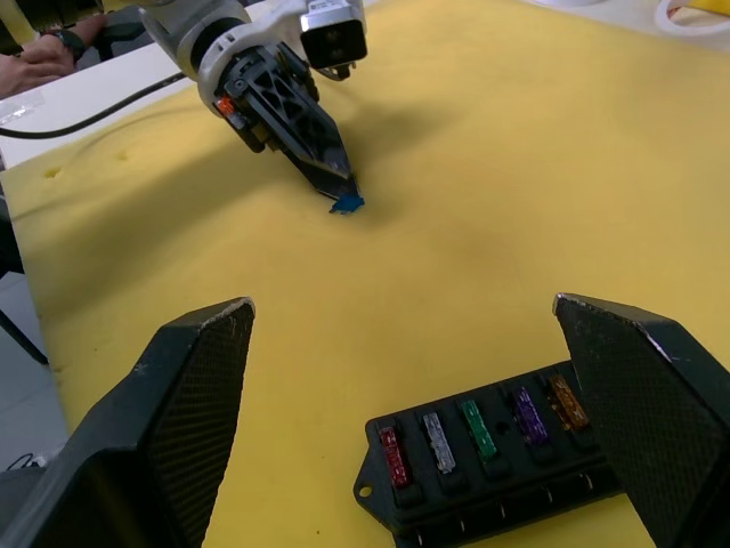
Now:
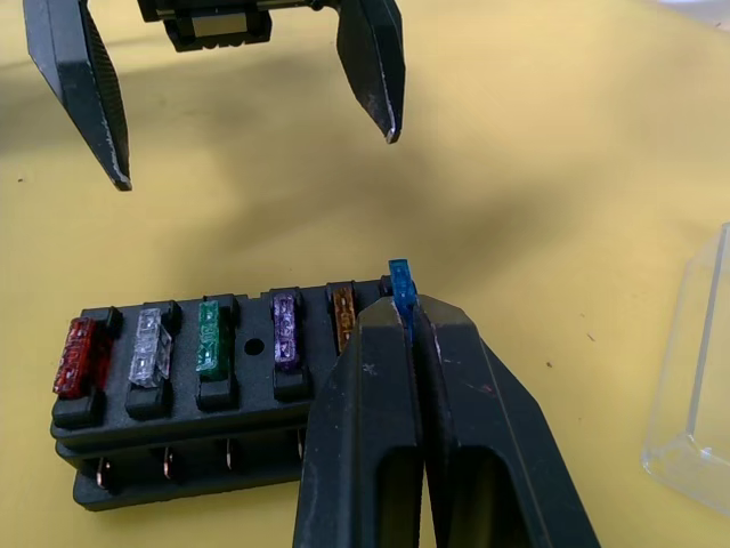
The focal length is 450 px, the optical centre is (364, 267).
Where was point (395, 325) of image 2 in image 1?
on the gripper
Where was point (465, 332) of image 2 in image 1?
on the gripper
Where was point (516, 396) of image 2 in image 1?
on the gripper
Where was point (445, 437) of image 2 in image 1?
on the gripper
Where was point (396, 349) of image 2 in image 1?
on the gripper
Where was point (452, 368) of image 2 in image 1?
on the gripper
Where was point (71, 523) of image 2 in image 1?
out of view
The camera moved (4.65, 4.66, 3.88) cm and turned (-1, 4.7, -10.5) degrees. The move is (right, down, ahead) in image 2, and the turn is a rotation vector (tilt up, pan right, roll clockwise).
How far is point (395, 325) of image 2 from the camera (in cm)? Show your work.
Match in image 1: it moves with the camera, so can't triangulate
Depth: about 7.7 cm
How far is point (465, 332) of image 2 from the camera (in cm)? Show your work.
Match in image 1: it moves with the camera, so can't triangulate
Depth: about 7.5 cm
